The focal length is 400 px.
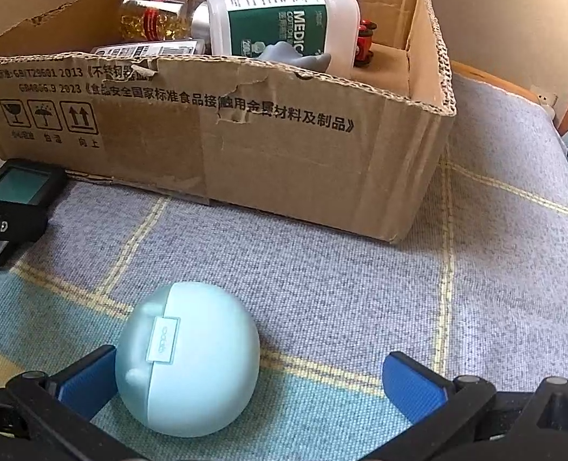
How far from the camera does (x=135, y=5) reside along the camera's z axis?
265 millimetres

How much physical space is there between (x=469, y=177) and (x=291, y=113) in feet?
0.48

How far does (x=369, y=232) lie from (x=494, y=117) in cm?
20.5

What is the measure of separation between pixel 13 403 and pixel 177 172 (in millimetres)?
133

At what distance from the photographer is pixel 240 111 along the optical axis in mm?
153

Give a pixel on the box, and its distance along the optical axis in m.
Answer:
(214,143), 0.166 m

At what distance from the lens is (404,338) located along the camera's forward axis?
160 mm

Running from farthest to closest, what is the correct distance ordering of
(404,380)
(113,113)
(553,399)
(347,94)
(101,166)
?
1. (101,166)
2. (113,113)
3. (347,94)
4. (404,380)
5. (553,399)

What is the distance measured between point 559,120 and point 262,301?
1156 millimetres

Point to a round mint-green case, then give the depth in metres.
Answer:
(187, 360), 0.125 metres

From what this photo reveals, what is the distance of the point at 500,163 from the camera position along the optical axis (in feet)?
0.83

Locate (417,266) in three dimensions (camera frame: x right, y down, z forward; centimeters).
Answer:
(6.4, 1.6, 18.5)

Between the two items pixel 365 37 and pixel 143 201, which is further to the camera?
pixel 365 37

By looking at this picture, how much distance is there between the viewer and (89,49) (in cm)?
26.6

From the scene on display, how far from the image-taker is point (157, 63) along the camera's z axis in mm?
142

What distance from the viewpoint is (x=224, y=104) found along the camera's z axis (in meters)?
0.15

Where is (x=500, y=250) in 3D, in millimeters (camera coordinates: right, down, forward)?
(119, 9, 199)

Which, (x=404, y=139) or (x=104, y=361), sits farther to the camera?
(x=404, y=139)

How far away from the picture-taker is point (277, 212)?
0.19 m
